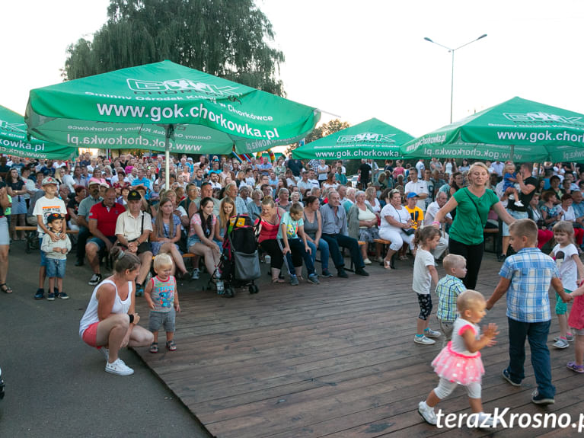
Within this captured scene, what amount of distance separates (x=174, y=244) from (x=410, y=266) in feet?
14.8

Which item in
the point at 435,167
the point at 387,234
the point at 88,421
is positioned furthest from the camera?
the point at 435,167

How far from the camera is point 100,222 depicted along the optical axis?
7.29m

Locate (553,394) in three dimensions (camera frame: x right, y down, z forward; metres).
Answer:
(1.89, 1.27, 3.43)

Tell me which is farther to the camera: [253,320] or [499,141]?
[499,141]

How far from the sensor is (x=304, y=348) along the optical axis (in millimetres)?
4614

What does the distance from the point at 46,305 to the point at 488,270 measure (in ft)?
24.2

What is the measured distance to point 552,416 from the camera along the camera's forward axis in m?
3.32

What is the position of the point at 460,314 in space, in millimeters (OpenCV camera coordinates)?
(1134, 647, 3170)

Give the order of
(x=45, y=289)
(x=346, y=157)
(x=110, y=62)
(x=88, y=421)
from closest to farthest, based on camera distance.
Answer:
1. (x=88, y=421)
2. (x=45, y=289)
3. (x=346, y=157)
4. (x=110, y=62)

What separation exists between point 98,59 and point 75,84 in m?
22.8

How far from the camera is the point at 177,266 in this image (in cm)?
717

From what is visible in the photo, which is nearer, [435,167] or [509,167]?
[509,167]

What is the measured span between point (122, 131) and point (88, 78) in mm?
1504

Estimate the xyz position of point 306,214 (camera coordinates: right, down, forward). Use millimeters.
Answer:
(256, -81, 8291)

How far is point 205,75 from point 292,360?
13.8ft

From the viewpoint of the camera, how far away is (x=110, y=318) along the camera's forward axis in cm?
402

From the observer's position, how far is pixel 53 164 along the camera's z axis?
55.7ft

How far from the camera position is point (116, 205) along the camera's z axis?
7.42 meters

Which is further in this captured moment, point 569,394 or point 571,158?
point 571,158

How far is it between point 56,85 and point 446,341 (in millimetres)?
4888

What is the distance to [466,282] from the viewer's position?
5083mm

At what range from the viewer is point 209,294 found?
6787 millimetres
